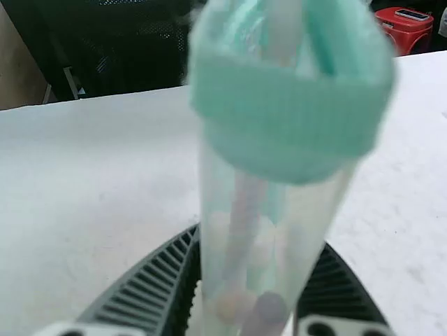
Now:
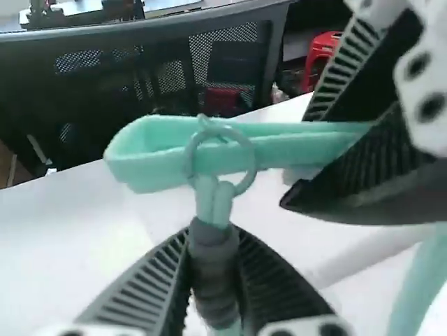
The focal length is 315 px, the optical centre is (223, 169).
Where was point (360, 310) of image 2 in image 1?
[404, 303]
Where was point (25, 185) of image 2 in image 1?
[53, 105]
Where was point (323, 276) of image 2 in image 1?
[365, 258]
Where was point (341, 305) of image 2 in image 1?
[383, 293]
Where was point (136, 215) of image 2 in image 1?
[164, 155]
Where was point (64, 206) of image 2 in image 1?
[90, 132]
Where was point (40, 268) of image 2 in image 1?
[57, 190]
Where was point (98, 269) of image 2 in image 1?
[117, 203]
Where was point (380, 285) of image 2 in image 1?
[432, 281]
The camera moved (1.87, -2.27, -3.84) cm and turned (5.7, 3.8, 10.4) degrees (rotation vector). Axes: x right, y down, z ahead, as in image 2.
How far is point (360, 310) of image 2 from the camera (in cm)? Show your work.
Same point in image 1: (404, 303)
Lens distortion: small
Without the rotation = (404, 303) rotated by (-5.7, -3.8, -10.4) degrees = (408, 302)
Shift in x = 408 − 360 = 48 px
Pixels from centre = 408 − 223 = 185 px
Depth = (focal length × move right − pixels from centre × move ahead) / shift = (315 × 1.87 − 185 × (-3.84)) / 48 = (589.05 − (-710.4)) / 48 = 1299.45 / 48 = 27.1 cm
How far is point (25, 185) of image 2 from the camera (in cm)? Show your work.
Same point in image 1: (53, 105)
Lens distortion: small
Without the rotation = (53, 105) rotated by (-5.7, -3.8, -10.4) degrees = (21, 169)
Shift in y = 169 − 185 = -16 px
Pixels from centre = 169 − 169 = 0 px
Depth = (focal length × move down − pixels from centre × move ahead) / shift = (315 × (-2.27) − 0 × (-3.84)) / (-16) = (-715.05 − 0) / (-16) = -715.05 / (-16) = 44.7 cm
